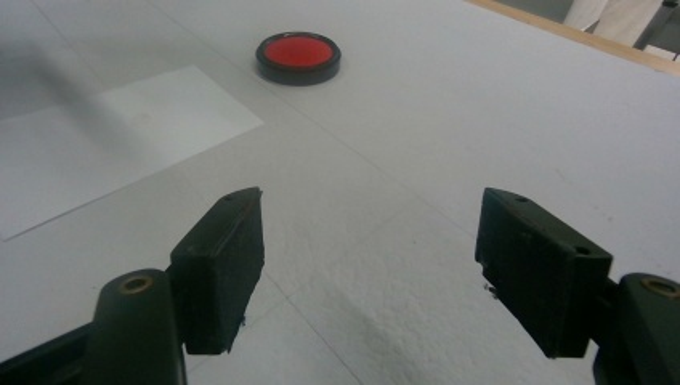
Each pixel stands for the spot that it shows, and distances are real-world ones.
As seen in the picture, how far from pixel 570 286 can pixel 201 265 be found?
0.070 metres

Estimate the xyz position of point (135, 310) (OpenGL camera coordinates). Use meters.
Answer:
(-0.034, -0.020, -0.058)

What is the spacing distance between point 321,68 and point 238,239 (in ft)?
0.717

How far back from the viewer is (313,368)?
0.134m

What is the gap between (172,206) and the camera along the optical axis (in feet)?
0.605

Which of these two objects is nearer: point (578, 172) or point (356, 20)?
point (578, 172)

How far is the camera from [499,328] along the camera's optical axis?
148 millimetres

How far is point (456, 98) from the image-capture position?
0.269 m

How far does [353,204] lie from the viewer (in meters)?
0.191

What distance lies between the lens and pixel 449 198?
198mm

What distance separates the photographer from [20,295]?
148mm

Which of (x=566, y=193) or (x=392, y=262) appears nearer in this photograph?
(x=392, y=262)

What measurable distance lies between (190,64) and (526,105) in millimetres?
270

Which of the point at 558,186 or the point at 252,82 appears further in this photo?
the point at 252,82

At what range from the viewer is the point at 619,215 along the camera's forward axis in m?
0.195

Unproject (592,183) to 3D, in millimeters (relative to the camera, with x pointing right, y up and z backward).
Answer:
(155, 5, -212)

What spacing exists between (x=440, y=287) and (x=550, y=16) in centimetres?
165.3
